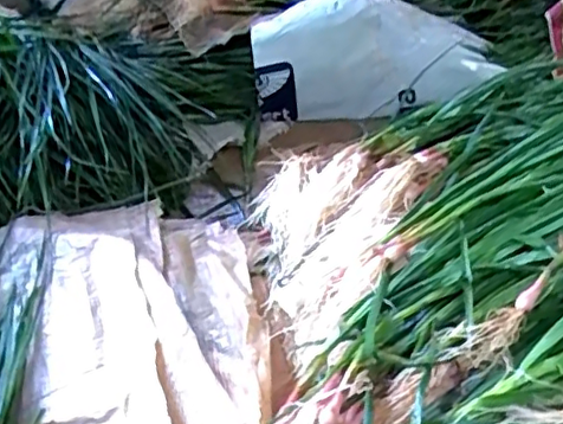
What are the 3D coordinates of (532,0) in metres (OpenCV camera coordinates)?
(0.524, -0.440, 1.421)

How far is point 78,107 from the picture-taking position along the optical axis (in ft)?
3.639

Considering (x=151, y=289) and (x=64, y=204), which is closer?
(x=151, y=289)

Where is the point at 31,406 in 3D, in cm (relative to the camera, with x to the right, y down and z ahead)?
(-26.2, 20.3, 73.6)

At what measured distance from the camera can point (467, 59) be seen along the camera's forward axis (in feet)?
4.189

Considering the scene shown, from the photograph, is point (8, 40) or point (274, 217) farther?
point (8, 40)

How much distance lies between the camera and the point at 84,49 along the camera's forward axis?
3.949 feet

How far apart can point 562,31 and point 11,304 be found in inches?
42.31

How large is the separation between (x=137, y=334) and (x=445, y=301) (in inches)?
13.66

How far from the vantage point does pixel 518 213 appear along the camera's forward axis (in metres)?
0.620

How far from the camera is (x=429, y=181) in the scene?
757 millimetres

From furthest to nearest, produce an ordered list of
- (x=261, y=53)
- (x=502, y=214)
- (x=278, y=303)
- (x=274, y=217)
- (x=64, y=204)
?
1. (x=261, y=53)
2. (x=64, y=204)
3. (x=274, y=217)
4. (x=278, y=303)
5. (x=502, y=214)

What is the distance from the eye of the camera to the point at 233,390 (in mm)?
617

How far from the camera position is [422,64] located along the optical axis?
49.57 inches

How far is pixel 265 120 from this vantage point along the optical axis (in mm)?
1304

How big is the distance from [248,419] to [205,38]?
0.866 meters

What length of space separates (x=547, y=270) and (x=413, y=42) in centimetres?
83.6

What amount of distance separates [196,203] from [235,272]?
288 millimetres

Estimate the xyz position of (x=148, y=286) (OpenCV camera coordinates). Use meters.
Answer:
(-0.152, 0.084, 0.797)

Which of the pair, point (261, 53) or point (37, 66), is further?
point (261, 53)

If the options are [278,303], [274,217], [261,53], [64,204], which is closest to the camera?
[278,303]

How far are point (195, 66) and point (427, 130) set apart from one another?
51.7 centimetres

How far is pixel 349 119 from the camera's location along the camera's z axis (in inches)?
50.91
